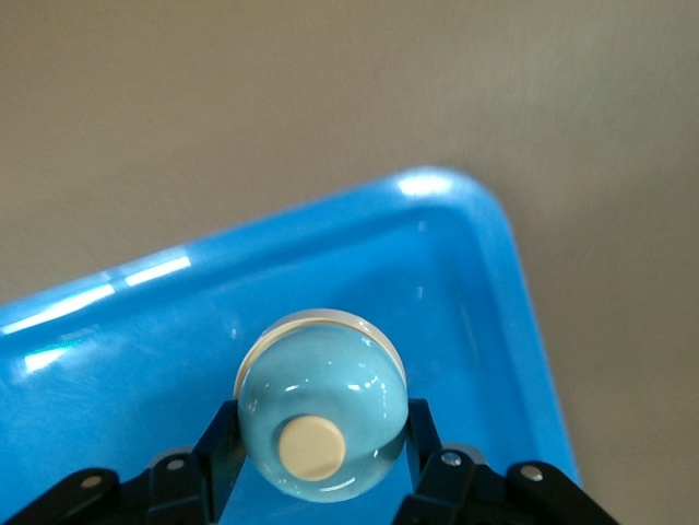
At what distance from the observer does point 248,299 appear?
0.214 metres

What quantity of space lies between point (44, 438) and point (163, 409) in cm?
6.8

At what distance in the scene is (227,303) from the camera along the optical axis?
0.705ft

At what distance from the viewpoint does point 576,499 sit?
9.4cm

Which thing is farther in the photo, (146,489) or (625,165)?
(625,165)

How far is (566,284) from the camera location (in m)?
0.213

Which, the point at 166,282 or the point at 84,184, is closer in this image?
the point at 166,282

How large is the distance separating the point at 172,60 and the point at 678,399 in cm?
31.0

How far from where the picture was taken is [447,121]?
0.205 m

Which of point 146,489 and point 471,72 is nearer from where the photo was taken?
point 146,489

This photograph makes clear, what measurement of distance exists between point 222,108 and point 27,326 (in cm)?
13.3

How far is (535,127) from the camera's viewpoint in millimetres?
204

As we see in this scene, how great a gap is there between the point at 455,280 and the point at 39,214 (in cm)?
21.3

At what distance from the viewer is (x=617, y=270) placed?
0.211 m

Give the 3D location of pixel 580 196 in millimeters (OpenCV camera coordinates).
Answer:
(113, -34, 207)

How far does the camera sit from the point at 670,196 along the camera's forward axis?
20.6 cm

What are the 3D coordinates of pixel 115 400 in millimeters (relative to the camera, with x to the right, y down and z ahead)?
(-126, 72, 222)
